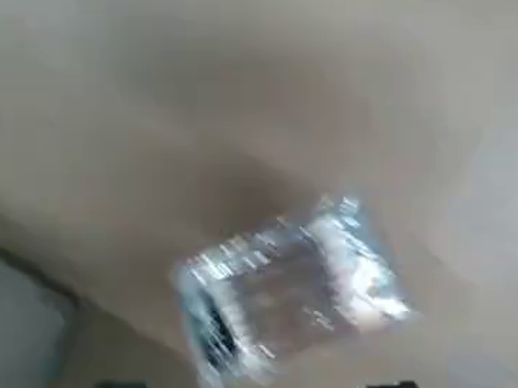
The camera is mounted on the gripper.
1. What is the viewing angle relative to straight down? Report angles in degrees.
Approximately 13 deg.
